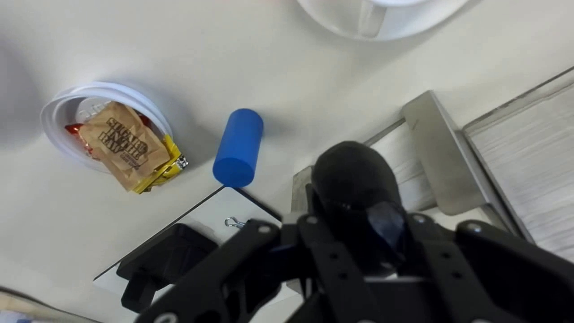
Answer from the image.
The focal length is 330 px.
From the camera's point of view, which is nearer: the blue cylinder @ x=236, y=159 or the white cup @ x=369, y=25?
the white cup
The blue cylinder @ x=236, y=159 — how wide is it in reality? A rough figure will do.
about 1 inch
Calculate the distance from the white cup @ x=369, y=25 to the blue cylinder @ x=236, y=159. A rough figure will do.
about 4 inches
